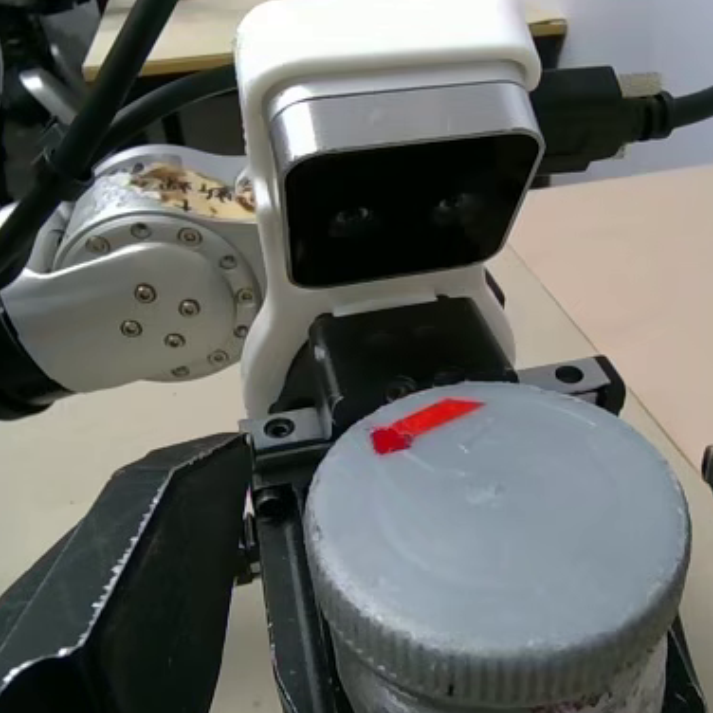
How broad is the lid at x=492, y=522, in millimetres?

roughly 41 millimetres

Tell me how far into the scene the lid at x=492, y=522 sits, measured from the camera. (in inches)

roughly 3.3 inches

